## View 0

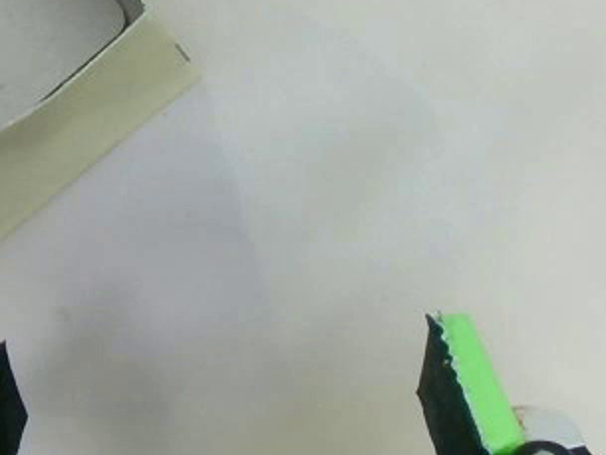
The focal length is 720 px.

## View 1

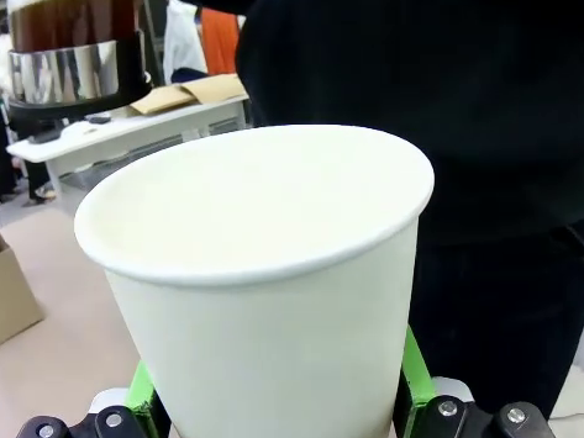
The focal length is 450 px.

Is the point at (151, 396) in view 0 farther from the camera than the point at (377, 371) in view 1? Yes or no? yes
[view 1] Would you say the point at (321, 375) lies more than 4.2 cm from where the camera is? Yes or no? yes
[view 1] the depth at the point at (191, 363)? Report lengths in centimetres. 7.7 cm
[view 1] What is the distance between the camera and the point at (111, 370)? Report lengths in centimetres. 35.5 cm
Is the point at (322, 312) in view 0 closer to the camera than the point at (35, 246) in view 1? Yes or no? yes
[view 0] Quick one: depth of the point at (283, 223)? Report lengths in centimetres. 23.7 cm
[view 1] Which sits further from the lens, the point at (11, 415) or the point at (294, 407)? the point at (11, 415)
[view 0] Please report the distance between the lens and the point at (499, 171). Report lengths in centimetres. 23.7 cm
